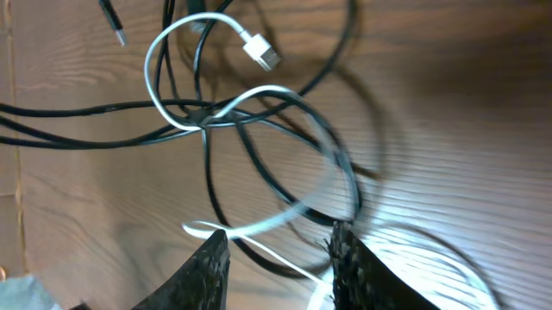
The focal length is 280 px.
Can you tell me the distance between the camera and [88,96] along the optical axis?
41.4cm

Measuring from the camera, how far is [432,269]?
0.525ft

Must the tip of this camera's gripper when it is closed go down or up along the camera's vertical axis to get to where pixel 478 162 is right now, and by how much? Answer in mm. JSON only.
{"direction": "up", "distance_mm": 31}

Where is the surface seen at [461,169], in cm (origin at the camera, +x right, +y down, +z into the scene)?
(10.0, 0.8, 14.9)

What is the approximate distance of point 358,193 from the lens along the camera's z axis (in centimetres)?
18.3

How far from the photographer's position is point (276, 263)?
0.227 m

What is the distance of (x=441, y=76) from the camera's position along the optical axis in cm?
15.1

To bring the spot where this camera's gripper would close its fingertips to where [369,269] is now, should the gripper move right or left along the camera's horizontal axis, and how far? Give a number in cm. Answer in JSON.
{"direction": "right", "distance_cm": 2.3}

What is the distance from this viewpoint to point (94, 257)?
448mm

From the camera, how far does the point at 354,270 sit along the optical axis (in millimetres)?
68

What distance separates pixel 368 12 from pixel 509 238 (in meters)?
0.146

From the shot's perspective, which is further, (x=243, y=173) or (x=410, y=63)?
(x=243, y=173)

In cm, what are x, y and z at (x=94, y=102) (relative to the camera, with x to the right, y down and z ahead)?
(-26.0, -7.6, 40.4)

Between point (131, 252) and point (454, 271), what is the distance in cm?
36.9

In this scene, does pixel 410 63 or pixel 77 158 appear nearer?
pixel 410 63

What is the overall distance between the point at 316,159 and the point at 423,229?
0.079 m

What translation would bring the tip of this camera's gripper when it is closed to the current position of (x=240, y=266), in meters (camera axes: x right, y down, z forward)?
(-0.030, 0.067, 0.157)

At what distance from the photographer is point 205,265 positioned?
67 mm

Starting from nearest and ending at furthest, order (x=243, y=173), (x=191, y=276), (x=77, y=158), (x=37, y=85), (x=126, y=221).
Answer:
(x=191, y=276) < (x=243, y=173) < (x=126, y=221) < (x=77, y=158) < (x=37, y=85)

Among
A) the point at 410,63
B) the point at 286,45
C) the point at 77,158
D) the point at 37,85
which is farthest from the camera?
the point at 37,85

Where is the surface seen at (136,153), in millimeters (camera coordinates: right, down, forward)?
(-168, 0, 343)

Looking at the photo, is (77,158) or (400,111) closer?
(400,111)

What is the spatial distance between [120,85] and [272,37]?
9.47 inches

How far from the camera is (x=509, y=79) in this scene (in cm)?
13.4

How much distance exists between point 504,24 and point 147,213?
36.2 centimetres

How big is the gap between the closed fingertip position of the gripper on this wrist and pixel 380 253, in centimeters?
11.1

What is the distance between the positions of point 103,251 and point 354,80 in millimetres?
442
